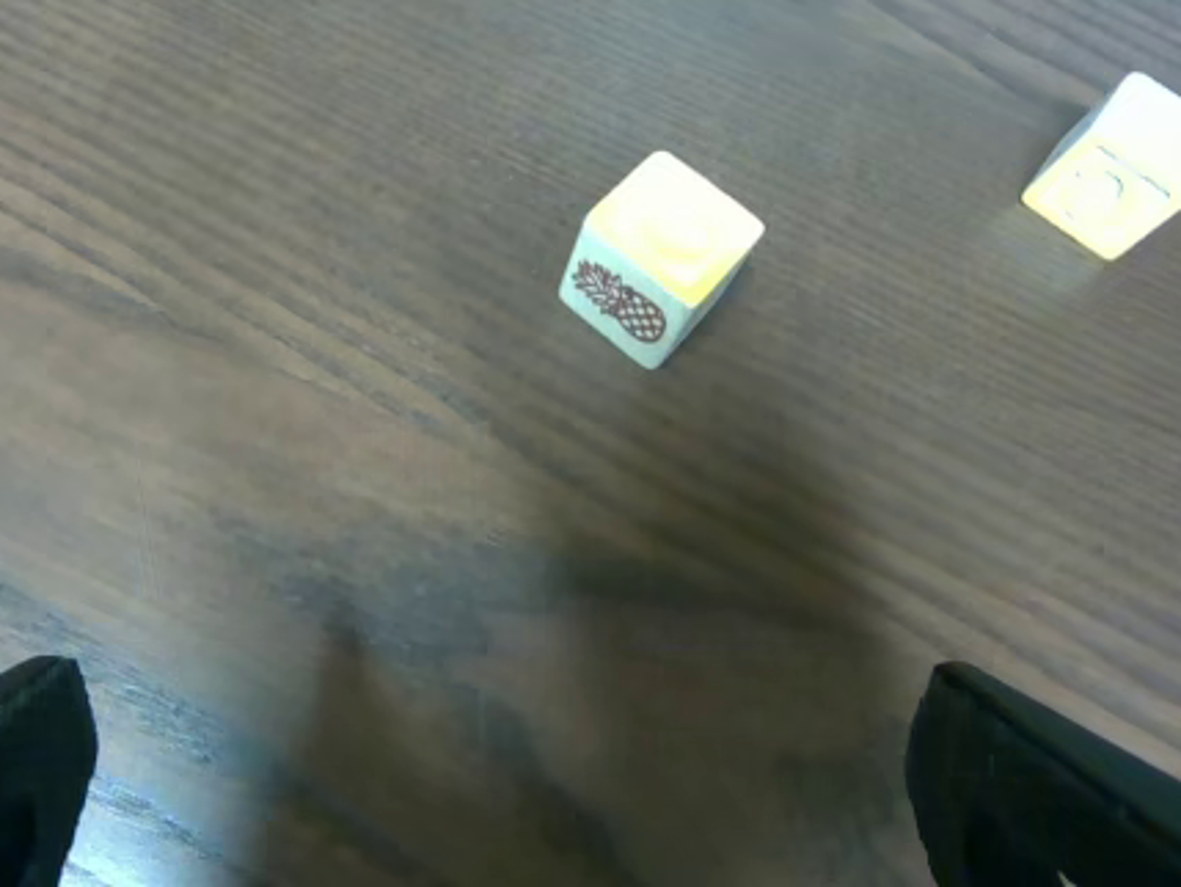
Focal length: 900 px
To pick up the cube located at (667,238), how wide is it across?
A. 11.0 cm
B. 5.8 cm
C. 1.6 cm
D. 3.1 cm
D.
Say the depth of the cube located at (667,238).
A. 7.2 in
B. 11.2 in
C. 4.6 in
A.
